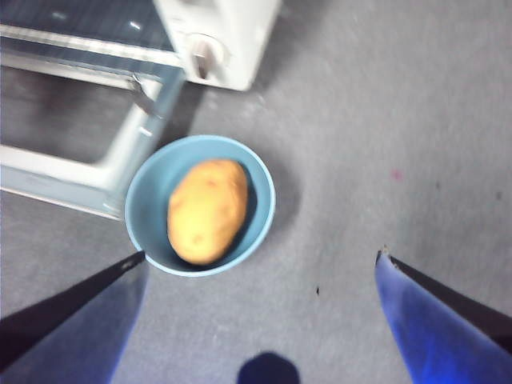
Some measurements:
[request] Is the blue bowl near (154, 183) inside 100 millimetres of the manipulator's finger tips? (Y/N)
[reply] N
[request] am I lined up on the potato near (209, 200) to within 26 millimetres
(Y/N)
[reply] N
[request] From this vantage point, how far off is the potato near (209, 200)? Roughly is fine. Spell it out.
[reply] two hundred eighty-eight millimetres
